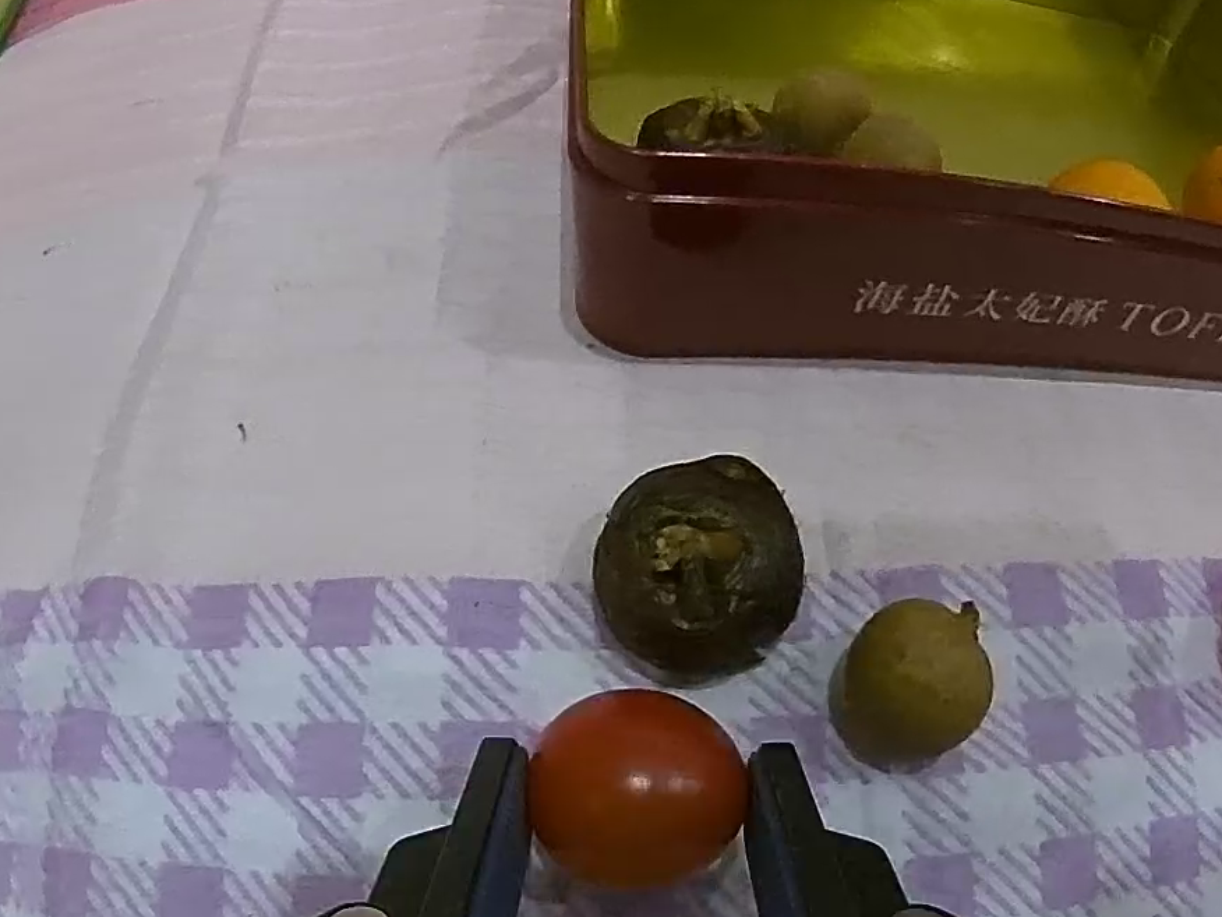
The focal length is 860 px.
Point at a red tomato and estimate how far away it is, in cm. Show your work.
Pixel: (639, 790)
Opposite edges: (529, 788), (748, 788)
Span in the image = 748 − 529 = 219 px
Real span ≈ 2.9 cm
Depth = focal length × real span / span in the image = 860 × 2.9 / 219 = 11.4 cm
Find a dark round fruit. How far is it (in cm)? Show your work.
Pixel: (700, 563)
Opposite edges: (674, 466), (721, 674)
Span in the image = √((721 − 674)² + (674 − 466)²) = 213 px
Real span ≈ 3.5 cm
Depth = focal length × real span / span in the image = 860 × 3.5 / 213 = 14.1 cm
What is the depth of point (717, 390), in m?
0.170
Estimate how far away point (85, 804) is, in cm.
13.1
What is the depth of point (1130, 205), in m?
0.132
